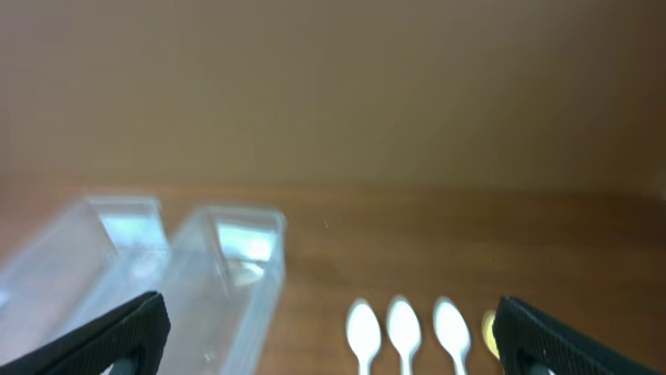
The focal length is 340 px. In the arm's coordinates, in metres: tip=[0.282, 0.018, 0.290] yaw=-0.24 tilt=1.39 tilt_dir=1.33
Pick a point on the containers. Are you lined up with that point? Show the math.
Containers: pixel (224, 272)
Going straight down, the gripper lands: below the picture
Offset right in the picture ≈ -0.161 m
Offset up in the picture ≈ 0.276 m
Picture right, in the arm's axes = (cos(yaw), sin(yaw)) = (cos(-0.24), sin(-0.24)) = (0.971, -0.238)
Picture up, in the arm's axes = (-sin(yaw), cos(yaw)) = (0.238, 0.971)
Move = offset right × picture right + offset up × picture up = -0.161 × (0.971, -0.238) + 0.276 × (0.238, 0.971) = (-0.091, 0.306) m
Goal = tip + move = (0.282, 0.018) + (-0.091, 0.306) = (0.191, 0.324) m
Length of the move = √((-0.091)² + 0.306²) = 0.319 m
Lined up (within 0.02 m)? 0.319 ≥ 0.02, so no
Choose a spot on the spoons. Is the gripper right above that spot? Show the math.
Spoons: pixel (406, 328)
Going straight down, the gripper lands: below the picture
Offset right in the picture ≈ 0.087 m
Offset up in the picture ≈ 0.180 m
Picture right, in the arm's axes = (cos(yaw), sin(yaw)) = (cos(-0.24), sin(-0.24)) = (0.971, -0.238)
Picture up, in the arm's axes = (-sin(yaw), cos(yaw)) = (0.238, 0.971)
Move = offset right × picture right + offset up × picture up = 0.087 × (0.971, -0.238) + 0.180 × (0.238, 0.971) = (0.127, 0.154) m
Goal = tip + move = (0.282, 0.018) + (0.127, 0.154) = (0.409, 0.172) m
Length of the move = √(0.127² + 0.154²) = 0.200 m
Lined up (within 0.02 m)? 0.200 ≥ 0.02, so no
